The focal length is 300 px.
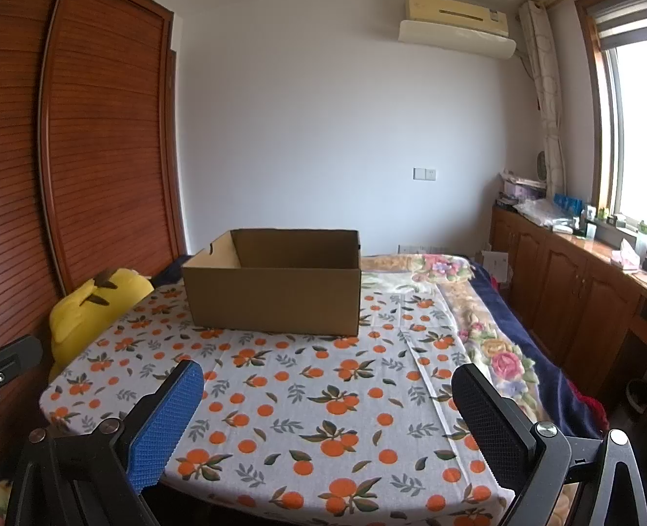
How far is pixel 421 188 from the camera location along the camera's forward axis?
2.11m

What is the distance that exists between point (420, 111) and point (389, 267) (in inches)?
50.47

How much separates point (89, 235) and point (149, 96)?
68.1cm

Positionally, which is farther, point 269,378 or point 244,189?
point 244,189

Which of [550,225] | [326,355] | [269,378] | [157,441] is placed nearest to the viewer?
[157,441]

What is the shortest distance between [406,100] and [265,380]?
2.13m

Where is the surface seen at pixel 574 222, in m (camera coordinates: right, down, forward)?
(1.461, -0.261, 1.289)

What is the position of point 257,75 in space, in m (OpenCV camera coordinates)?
(-0.499, -1.415, 1.910)

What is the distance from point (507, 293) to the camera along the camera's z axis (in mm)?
1820

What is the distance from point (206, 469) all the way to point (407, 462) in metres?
0.22

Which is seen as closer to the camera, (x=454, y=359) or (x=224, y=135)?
(x=454, y=359)

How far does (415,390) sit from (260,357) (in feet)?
0.78

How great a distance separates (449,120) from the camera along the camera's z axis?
1.91 m

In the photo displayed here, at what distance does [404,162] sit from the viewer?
2060 millimetres

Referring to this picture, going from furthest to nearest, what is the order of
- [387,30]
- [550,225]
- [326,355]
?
[387,30] → [550,225] → [326,355]

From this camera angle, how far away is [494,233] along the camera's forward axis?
2067mm

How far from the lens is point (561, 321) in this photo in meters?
1.19

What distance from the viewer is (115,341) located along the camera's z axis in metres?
0.45

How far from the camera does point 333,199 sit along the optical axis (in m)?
2.21

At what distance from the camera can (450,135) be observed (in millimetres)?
1945

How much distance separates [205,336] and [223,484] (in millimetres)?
296

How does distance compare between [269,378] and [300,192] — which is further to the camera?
[300,192]

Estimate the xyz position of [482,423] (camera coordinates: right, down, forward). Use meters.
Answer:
(0.052, 0.052, 0.078)
